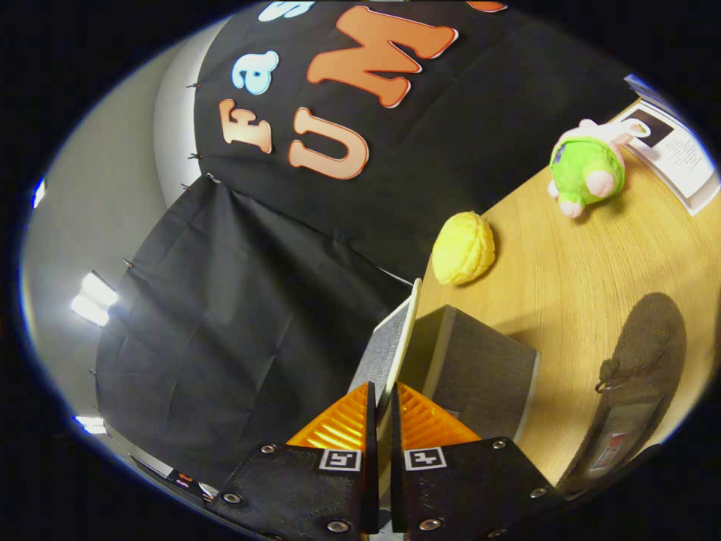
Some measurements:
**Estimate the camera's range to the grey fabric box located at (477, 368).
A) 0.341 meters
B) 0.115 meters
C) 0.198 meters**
C) 0.198 meters

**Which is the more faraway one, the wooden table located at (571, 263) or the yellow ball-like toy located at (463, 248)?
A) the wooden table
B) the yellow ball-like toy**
B) the yellow ball-like toy

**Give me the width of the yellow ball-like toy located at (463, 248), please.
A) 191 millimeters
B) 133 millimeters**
B) 133 millimeters

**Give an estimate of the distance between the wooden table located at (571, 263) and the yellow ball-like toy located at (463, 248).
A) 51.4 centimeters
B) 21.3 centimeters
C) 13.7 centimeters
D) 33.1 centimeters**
B) 21.3 centimeters

